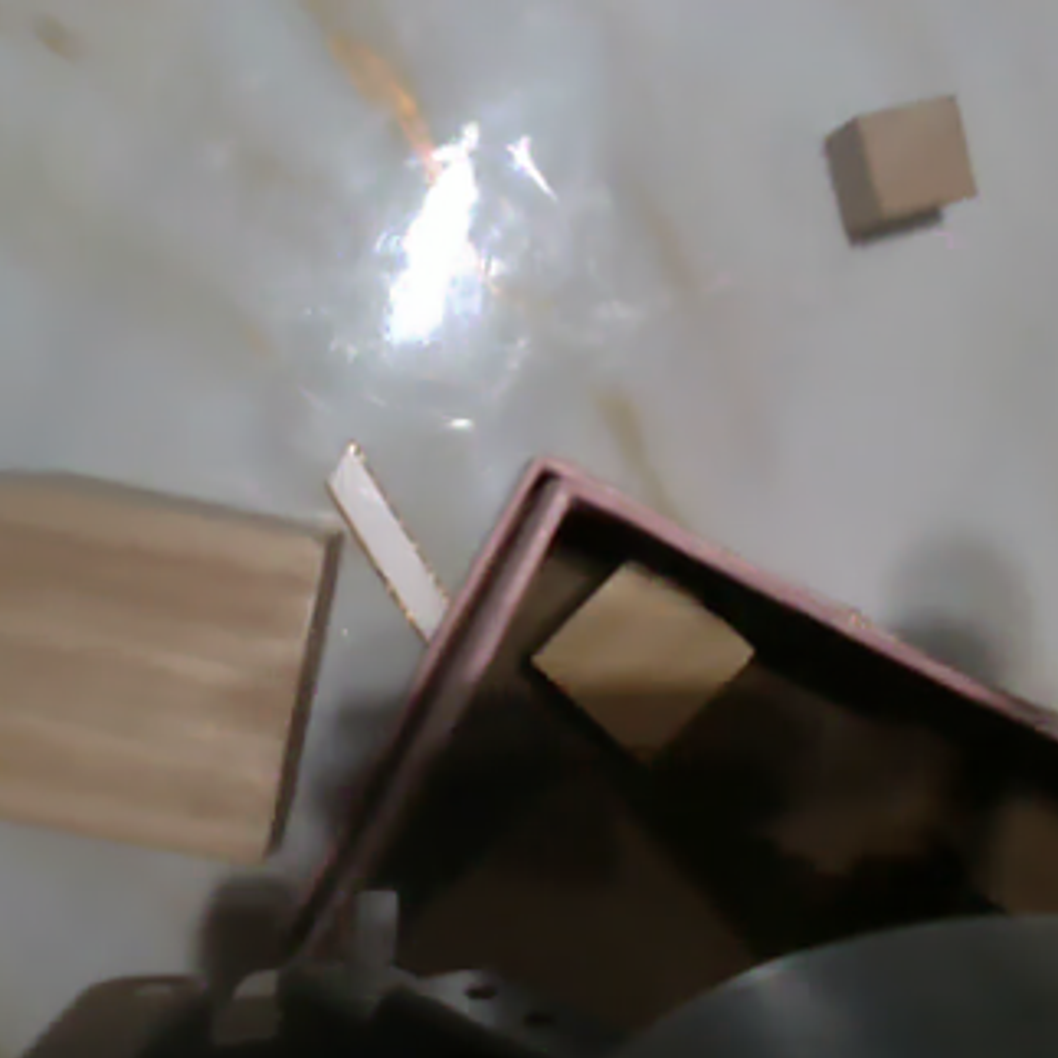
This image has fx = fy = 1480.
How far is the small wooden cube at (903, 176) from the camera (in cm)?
27.8
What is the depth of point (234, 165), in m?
0.299
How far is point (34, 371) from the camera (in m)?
0.302
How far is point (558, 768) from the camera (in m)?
0.302
